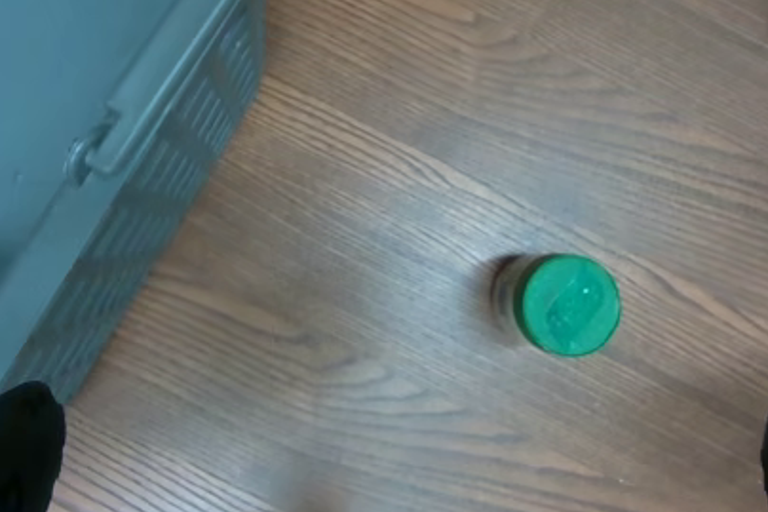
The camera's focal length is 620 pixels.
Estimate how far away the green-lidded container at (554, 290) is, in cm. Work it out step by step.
True size ~ 6.3 cm
Edge pixels: (556, 256), (556, 354)
Size in the image = 354 - 256 = 98 px
Distance from the camera = focal length * true size / size in the image = 620 * 6.3 / 98 = 39.9 cm
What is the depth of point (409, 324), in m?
0.469
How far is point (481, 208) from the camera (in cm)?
48.2
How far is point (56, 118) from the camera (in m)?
0.460
